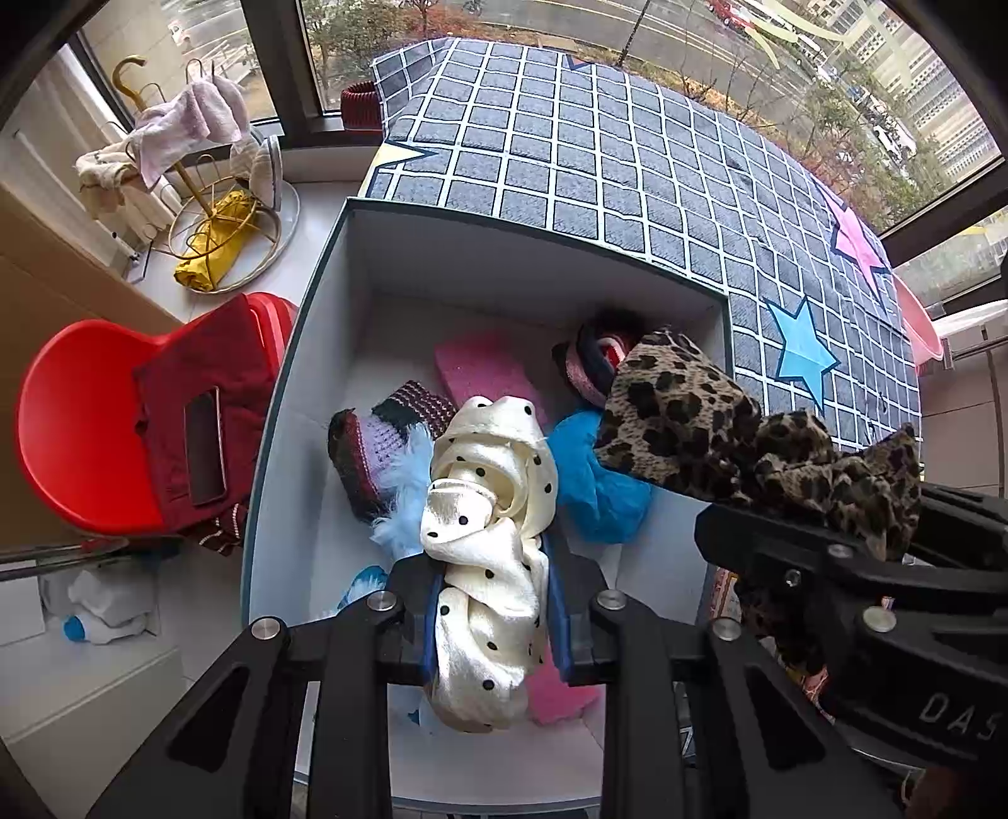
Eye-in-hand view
What's the minimum gripper opening that fits around the cream polka-dot scarf? Roughly is fine. Spell it out.
Answer: twenty-nine millimetres
At what distance from the camera does the blue cloth at (592, 479) appear? Roughly is fine. Spell it out.
Answer: two hundred five millimetres
Which is the more faraway one, the pink cloth at (485, 372) or the open white box?
Answer: the pink cloth
distance the pink cloth at (485, 372) and the blue cloth at (592, 479)
Roughly is fine. Spell it out.
Answer: ninety-one millimetres
